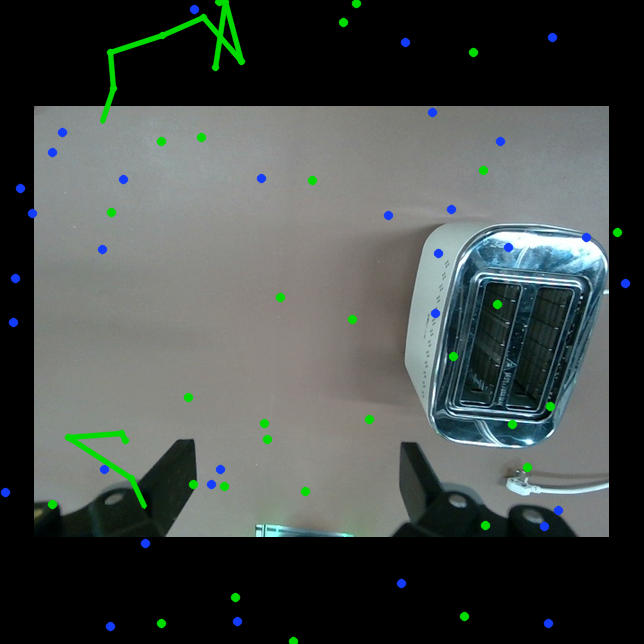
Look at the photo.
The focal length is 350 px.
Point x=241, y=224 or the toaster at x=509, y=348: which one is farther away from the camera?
point x=241, y=224
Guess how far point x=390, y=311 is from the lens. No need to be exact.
approx. 21 inches
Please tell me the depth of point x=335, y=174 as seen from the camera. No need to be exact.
approx. 19 inches
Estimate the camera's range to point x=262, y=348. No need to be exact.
approx. 22 inches
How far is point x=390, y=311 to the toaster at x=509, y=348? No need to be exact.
approx. 8 inches
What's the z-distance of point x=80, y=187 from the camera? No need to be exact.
approx. 20 inches
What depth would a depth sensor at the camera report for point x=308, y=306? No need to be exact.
approx. 21 inches
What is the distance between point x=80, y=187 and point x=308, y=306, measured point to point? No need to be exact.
approx. 15 inches
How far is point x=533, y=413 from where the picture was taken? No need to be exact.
approx. 15 inches
